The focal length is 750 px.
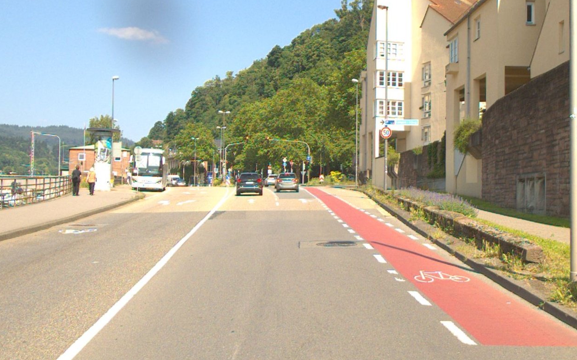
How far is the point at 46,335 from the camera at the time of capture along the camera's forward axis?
23.2ft

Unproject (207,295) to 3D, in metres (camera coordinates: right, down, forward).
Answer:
(-1.00, 1.36, 9.25)

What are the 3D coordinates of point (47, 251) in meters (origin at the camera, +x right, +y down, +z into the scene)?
(-4.81, 1.37, 14.96)

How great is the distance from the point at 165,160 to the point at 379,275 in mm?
53359

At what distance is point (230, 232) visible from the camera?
18.5 metres

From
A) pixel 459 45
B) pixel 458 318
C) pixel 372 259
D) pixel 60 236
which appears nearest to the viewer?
pixel 458 318

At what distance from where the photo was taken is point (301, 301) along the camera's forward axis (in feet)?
29.3

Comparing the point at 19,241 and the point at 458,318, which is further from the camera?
the point at 19,241

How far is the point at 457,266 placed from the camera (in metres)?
12.2

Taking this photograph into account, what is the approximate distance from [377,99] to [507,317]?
64374 mm

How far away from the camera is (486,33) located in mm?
36988

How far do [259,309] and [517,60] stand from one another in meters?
29.9

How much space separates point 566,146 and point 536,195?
3.48 meters

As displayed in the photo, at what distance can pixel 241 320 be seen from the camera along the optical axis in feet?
25.5

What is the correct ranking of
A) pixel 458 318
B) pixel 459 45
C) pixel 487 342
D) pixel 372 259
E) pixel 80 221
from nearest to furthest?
pixel 487 342
pixel 458 318
pixel 372 259
pixel 80 221
pixel 459 45

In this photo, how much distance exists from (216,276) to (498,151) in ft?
62.8

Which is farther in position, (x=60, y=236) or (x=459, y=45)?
(x=459, y=45)

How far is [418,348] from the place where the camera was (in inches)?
261

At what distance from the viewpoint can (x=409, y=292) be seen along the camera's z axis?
949 centimetres

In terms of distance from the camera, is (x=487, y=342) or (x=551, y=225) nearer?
(x=487, y=342)

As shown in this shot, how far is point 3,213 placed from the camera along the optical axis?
2428cm

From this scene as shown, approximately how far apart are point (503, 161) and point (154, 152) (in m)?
41.4

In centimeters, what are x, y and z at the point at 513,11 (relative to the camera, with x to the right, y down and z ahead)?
(1067, -761, 3538)
